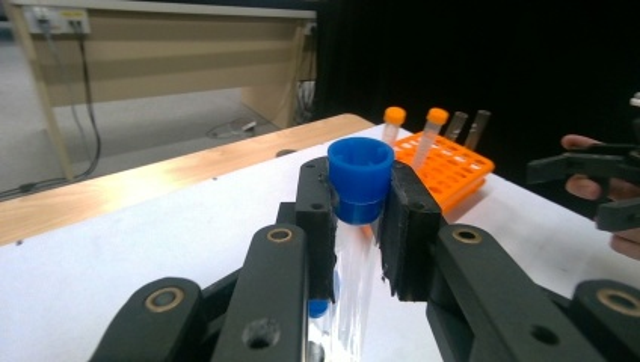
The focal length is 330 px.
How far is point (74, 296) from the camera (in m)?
0.266
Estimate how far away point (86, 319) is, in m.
0.252
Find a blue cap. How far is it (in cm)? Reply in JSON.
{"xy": [361, 154], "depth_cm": 10.7}
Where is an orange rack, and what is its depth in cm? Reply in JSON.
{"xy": [455, 169], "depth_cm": 44.6}
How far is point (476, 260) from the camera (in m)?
0.065
